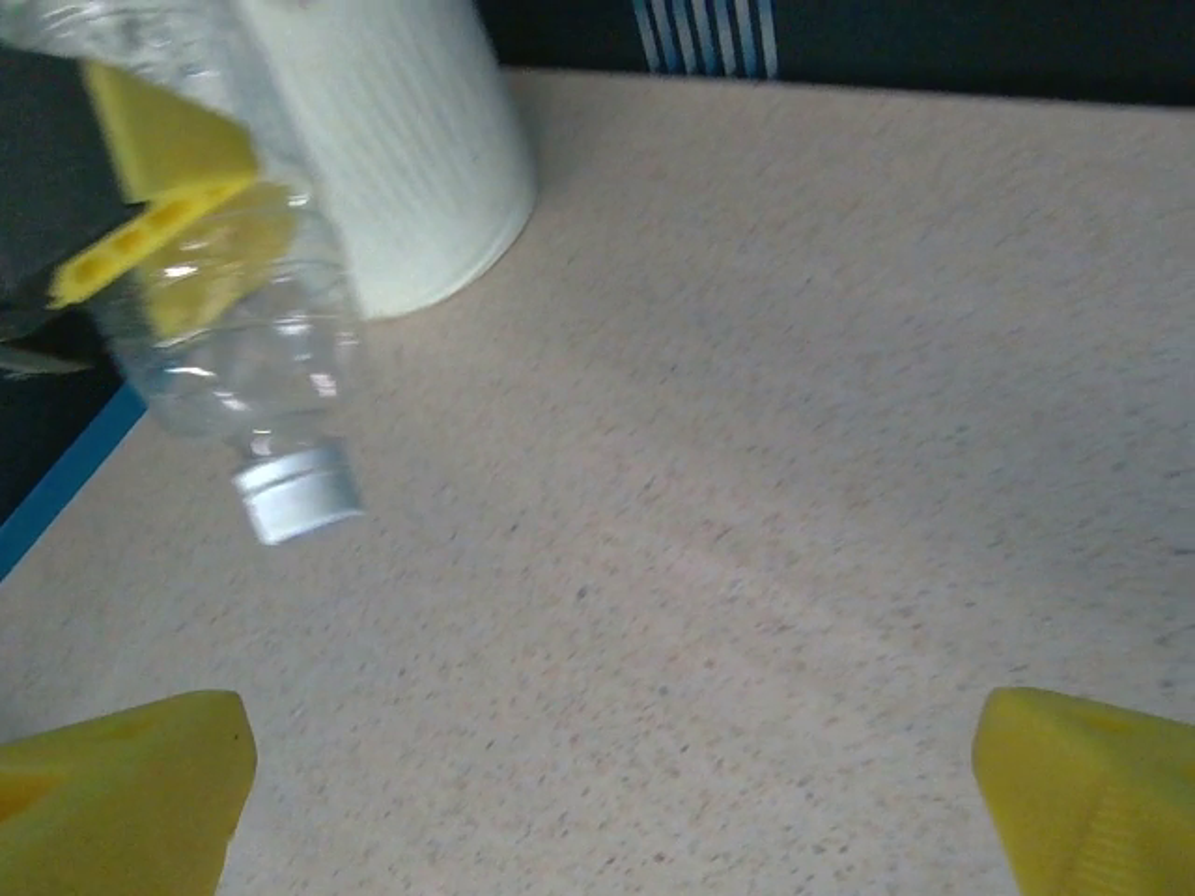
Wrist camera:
> Is the 7.5 cm finger gap too small to fit the cap at (x=301, y=493)? (yes/no)
no
> Image-space vertical direction needed to move the cap at (x=301, y=493) onto the bottle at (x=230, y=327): up or down?
up
> Identify the direction, left or right, in which the bottle must move to be horizontally centred in the picture.
right
